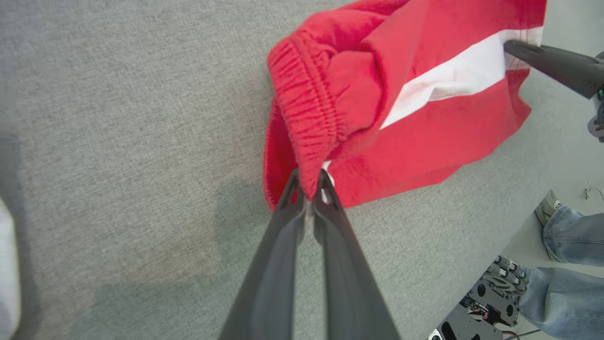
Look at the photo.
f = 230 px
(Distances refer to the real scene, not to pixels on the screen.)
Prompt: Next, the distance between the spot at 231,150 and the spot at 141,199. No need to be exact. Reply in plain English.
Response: Just about 56 millimeters.

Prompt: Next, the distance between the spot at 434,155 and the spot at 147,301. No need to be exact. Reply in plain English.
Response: Just about 210 millimeters.

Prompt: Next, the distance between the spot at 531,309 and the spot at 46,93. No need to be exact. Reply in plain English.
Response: Just about 944 millimeters.

